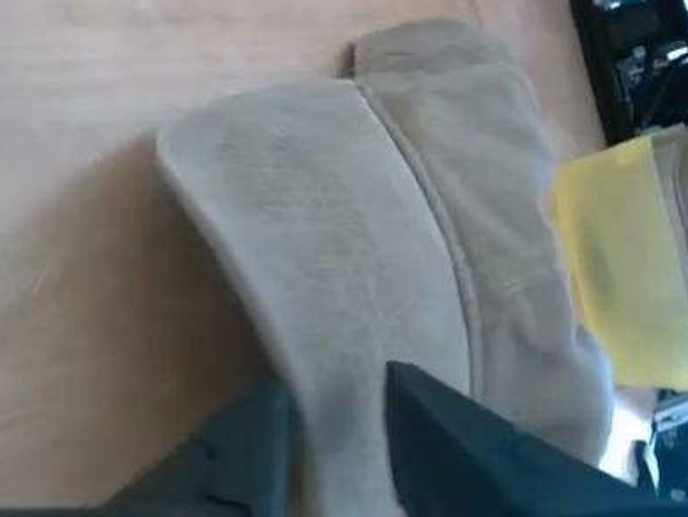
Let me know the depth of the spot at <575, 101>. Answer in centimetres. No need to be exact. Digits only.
59
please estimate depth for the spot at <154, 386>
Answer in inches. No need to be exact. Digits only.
6
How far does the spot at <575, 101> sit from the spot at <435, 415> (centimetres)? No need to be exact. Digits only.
58
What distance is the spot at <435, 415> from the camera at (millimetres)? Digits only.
82
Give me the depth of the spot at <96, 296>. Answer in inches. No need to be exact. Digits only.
5
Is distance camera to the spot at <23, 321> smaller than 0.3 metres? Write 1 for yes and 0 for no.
1
